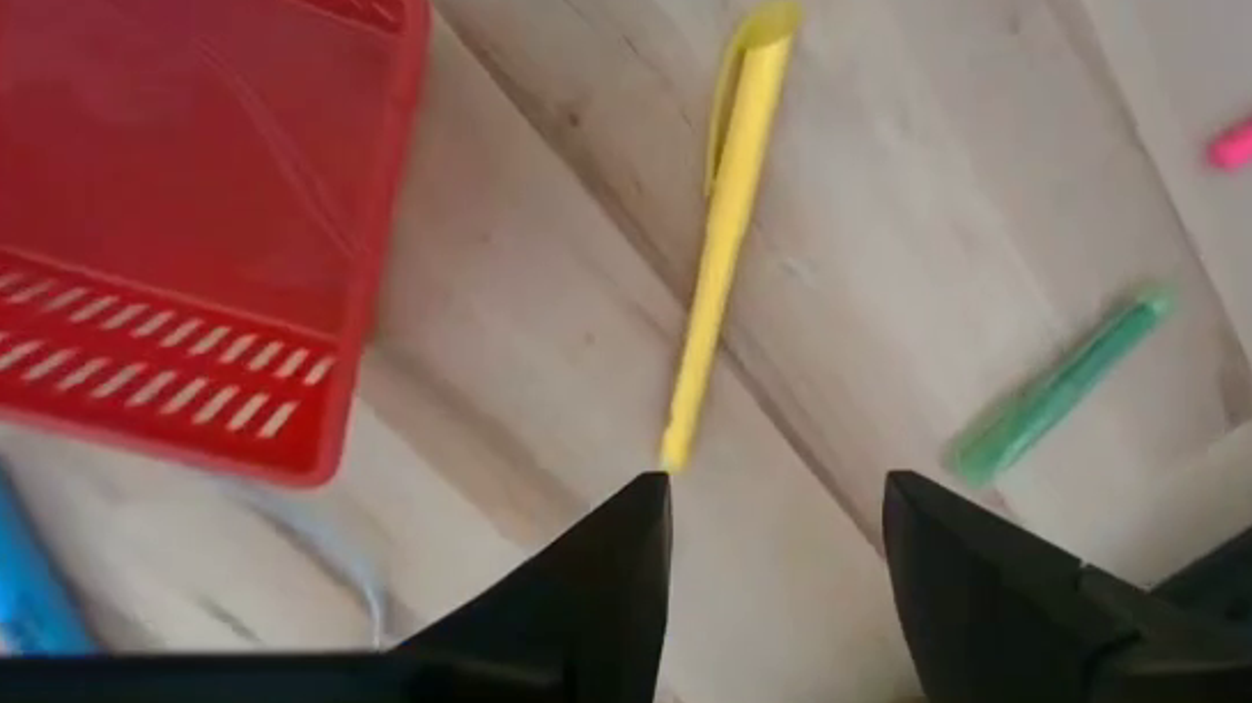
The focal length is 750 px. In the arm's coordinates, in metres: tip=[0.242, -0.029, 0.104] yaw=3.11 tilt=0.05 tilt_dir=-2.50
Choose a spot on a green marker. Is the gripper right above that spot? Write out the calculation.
Green marker: pixel (1057, 387)
Going straight down, the gripper lands at: (734, 319)
Gap right in the image ≈ 0.107 m
Gap up in the image ≈ -0.026 m
Image right, in the arm's axes = (cos(yaw), sin(yaw)) = (cos(3.11), sin(3.11)) = (-1.000, 0.032)
Image up, in the arm's axes = (-sin(yaw), cos(yaw)) = (-0.032, -1.000)
Move = gap right * image right + gap up * image up = 0.107 * (-1.000, 0.032) + (-0.026) * (-0.032, -1.000) = (-0.106, 0.029) m
Goal = tip + move = (0.242, -0.029) + (-0.106, 0.029) = (0.136, 0.000) m
Distance to move = sqrt((-0.106)^2 + 0.029^2) = 0.110 m
Lined up (within 0.02 m)? 0.110 >= 0.02, so no
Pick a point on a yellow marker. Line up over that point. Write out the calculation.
Yellow marker: pixel (722, 223)
Going straight down, the gripper lands at: (734, 319)
Gap right in the image ≈ -0.004 m
Gap up in the image ≈ 0.029 m
Image right, in the arm's axes = (cos(yaw), sin(yaw)) = (cos(3.11), sin(3.11)) = (-1.000, 0.032)
Image up, in the arm's axes = (-sin(yaw), cos(yaw)) = (-0.032, -1.000)
Move = gap right * image right + gap up * image up = -0.004 * (-1.000, 0.032) + 0.029 * (-0.032, -1.000) = (0.003, -0.029) m
Goal = tip + move = (0.242, -0.029) + (0.003, -0.029) = (0.245, -0.058) m
Distance to move = sqrt(0.003^2 + (-0.029)^2) = 0.029 m
Lined up before the move (within 0.02 m)? 0.029 >= 0.02, so no
